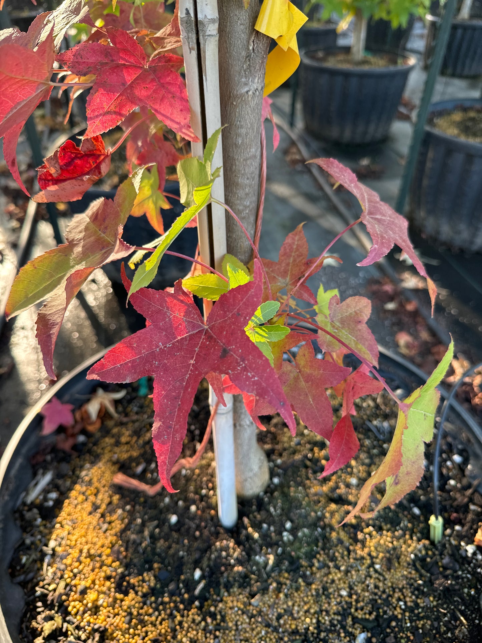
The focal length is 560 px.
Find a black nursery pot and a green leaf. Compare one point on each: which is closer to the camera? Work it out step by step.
Black nursery pot: pixel (351, 98), depth ≈ 179.3 cm
Green leaf: pixel (407, 443), depth ≈ 46.1 cm
Comparison: 46.1 < 179.3
Closer: green leaf
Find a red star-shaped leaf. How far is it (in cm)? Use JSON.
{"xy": [191, 358], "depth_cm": 40.0}
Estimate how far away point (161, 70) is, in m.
0.411
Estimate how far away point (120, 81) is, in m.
0.408
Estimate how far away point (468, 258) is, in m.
1.374
